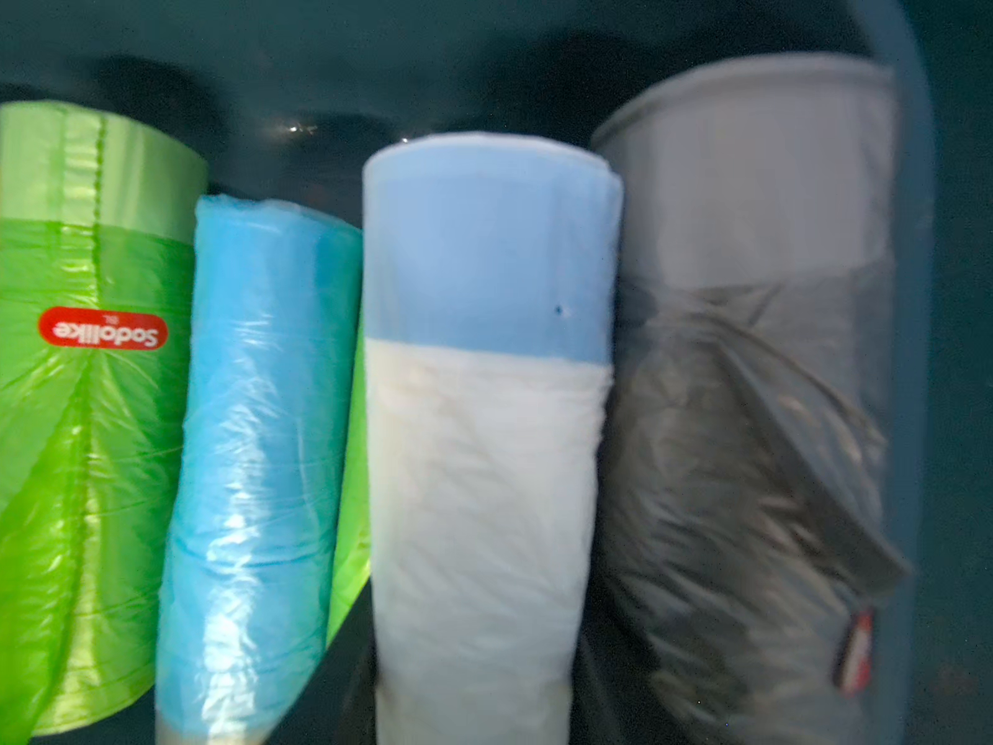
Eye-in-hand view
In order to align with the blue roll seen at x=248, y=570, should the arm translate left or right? left
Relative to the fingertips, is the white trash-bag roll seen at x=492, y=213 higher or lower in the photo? higher
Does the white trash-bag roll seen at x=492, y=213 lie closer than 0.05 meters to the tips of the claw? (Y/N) N
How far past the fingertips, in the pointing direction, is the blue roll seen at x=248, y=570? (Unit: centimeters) 0.7 centimeters
